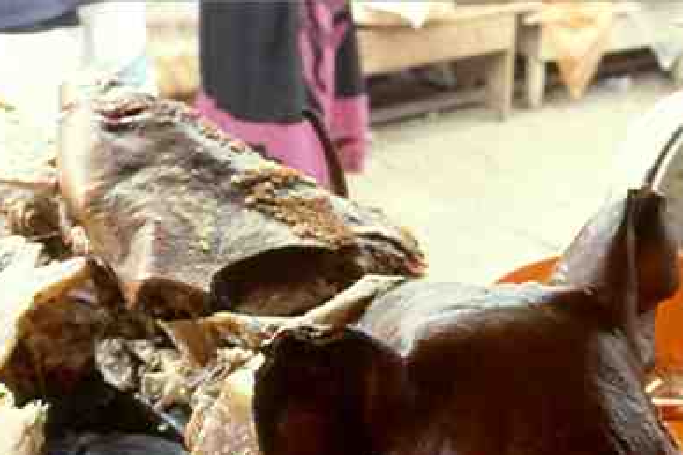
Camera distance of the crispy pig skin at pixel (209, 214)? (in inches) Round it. That's 56 inches.
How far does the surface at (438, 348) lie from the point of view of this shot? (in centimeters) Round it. 111 centimeters from the camera.
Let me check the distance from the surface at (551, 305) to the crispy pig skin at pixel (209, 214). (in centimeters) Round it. Around 38 centimeters, point to point.
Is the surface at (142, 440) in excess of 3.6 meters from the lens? No.
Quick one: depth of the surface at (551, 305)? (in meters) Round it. It's 1.14 meters away.
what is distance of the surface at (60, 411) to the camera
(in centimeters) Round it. About 157 centimeters from the camera.
